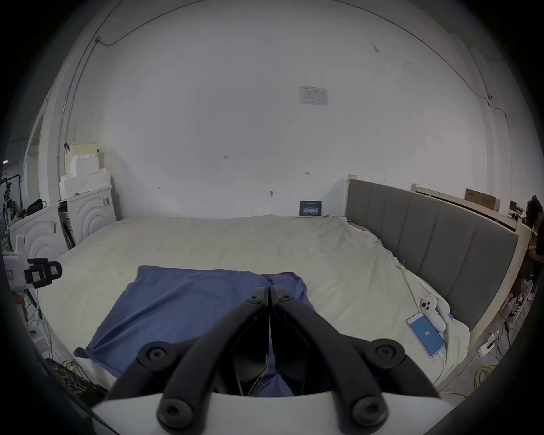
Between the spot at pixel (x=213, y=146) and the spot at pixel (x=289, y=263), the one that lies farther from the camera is the spot at pixel (x=213, y=146).
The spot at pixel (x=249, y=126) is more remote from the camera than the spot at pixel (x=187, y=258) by 441mm.
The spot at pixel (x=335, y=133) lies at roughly 1091mm from the camera.
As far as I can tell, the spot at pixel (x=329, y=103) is 1013mm from the camera.
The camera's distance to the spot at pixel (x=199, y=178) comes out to 1174mm.
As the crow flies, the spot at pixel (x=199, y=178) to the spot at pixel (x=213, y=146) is 280mm.
